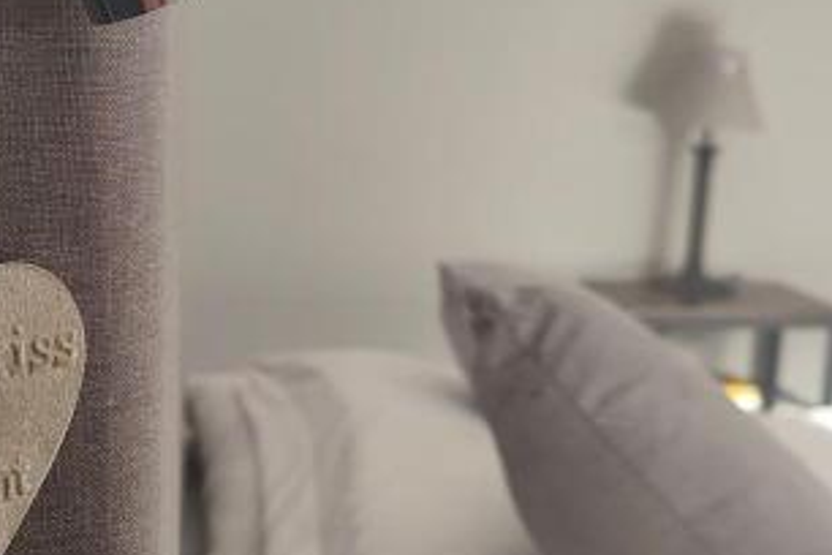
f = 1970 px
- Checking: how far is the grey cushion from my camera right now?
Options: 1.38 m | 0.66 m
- 1.38 m
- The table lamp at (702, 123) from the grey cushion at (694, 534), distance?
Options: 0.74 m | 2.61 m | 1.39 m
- 1.39 m
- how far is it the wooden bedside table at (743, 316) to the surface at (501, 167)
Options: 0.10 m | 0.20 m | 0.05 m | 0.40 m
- 0.40 m
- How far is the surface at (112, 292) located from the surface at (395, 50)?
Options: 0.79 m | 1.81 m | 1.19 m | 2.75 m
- 1.81 m
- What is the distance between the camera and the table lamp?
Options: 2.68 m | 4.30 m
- 2.68 m
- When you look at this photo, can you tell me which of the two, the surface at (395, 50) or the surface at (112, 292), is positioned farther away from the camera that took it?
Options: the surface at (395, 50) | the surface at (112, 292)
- the surface at (395, 50)
